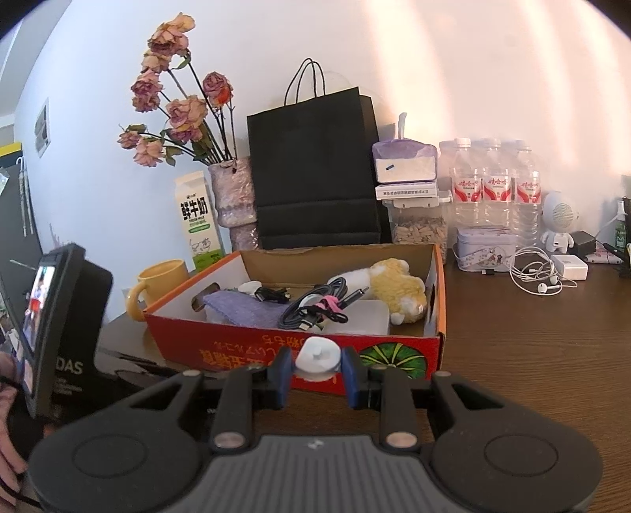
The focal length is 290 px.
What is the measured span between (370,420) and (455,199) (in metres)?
0.440

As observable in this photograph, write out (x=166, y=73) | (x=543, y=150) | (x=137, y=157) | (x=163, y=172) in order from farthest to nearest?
(x=163, y=172)
(x=166, y=73)
(x=137, y=157)
(x=543, y=150)

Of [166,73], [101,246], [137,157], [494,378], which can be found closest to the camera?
[494,378]

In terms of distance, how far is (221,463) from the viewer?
0.047 m

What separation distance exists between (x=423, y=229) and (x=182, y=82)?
774mm

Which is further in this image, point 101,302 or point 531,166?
point 531,166

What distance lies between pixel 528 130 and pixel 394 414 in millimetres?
629

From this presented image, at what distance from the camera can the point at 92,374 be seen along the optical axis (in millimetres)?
123

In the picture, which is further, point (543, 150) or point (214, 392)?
point (543, 150)

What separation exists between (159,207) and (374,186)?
76.0cm

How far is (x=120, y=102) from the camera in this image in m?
0.773

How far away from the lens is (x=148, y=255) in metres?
1.009

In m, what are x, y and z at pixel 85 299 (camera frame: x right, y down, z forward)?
(-0.124, 0.008, 0.121)

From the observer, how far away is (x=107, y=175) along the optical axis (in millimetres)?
950

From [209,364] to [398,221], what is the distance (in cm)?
37.6

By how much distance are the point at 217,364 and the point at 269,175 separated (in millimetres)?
404

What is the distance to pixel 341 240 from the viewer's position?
0.551m

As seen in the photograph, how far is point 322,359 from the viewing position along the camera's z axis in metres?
0.126

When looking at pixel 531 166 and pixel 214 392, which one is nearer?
pixel 214 392

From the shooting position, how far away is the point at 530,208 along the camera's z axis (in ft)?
1.436

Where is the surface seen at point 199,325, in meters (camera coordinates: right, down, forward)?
(-0.117, 0.040, 0.275)

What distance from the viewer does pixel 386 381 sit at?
0.280 feet

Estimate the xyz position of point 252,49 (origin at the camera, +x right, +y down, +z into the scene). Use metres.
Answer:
(-0.160, -0.582, 0.540)
